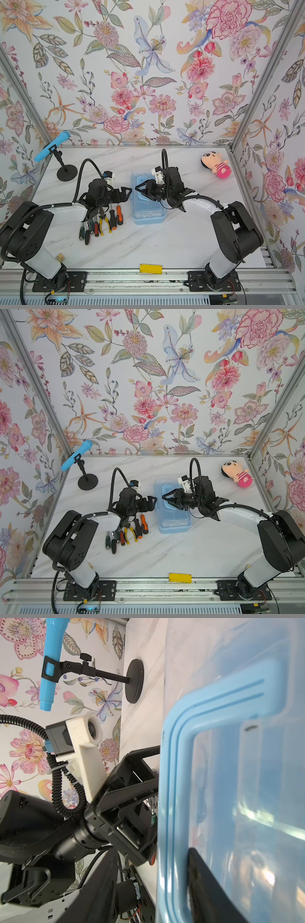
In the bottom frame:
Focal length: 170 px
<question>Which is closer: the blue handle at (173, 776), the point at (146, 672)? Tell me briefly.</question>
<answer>The nearer one is the blue handle at (173, 776).</answer>
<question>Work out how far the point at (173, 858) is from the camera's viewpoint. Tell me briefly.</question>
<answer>9 centimetres, roughly.</answer>
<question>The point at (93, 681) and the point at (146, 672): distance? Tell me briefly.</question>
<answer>The distance is about 29 centimetres.</answer>
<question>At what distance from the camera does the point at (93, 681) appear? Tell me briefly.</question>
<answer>That's 62 centimetres.</answer>
